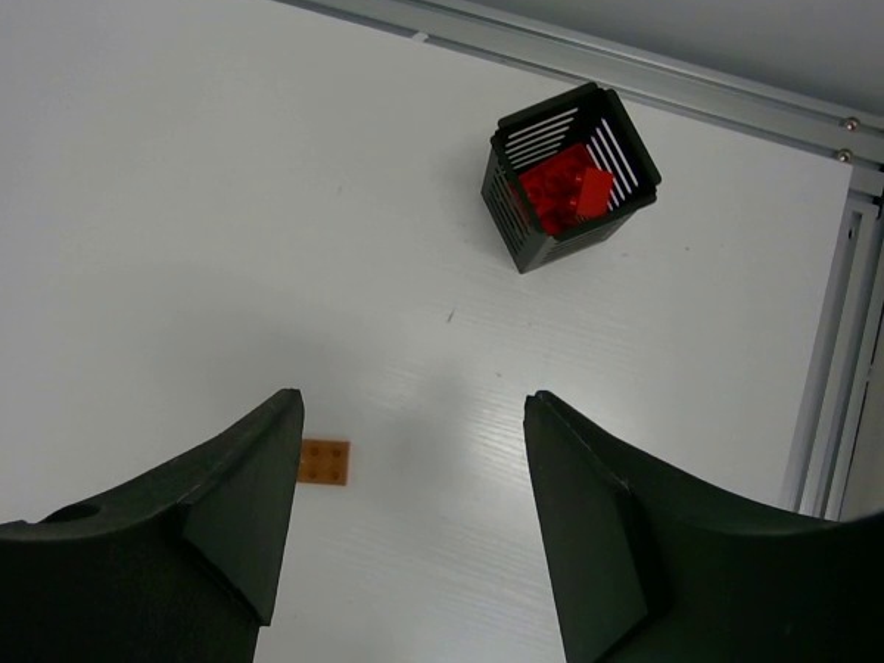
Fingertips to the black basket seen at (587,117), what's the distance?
roughly 306 mm
